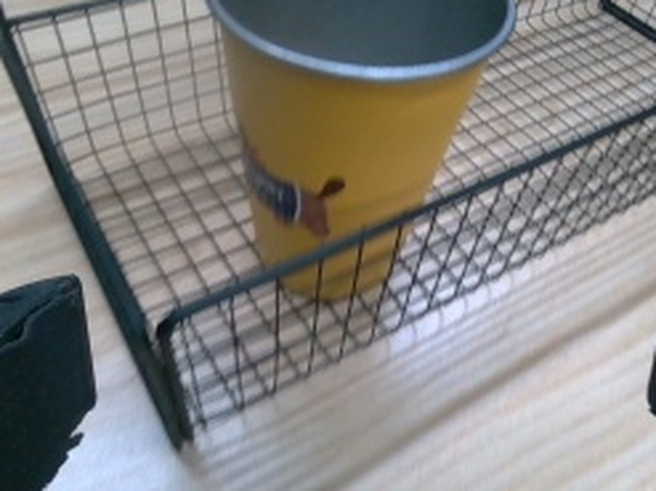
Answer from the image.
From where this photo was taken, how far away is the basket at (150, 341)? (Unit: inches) 5.2 in.
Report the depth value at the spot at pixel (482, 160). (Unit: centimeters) 28.6 cm.
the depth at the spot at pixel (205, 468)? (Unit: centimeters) 18.6 cm.
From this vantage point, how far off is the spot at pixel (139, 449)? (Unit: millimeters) 188 mm.
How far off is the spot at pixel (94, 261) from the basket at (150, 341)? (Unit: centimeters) 11.0 cm.
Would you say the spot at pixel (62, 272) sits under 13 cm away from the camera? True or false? False.
